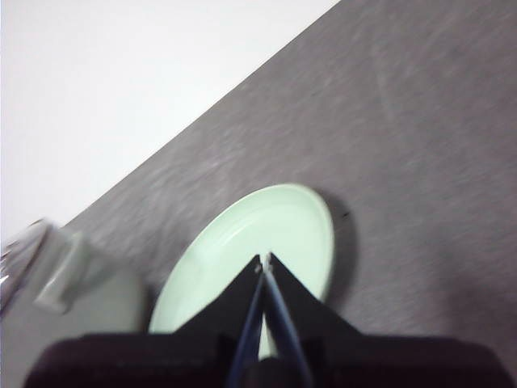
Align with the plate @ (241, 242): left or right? Left.
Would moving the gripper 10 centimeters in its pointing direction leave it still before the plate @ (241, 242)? Yep.
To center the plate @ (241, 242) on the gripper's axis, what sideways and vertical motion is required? Left: 2.3 centimeters; down: 10.8 centimeters.
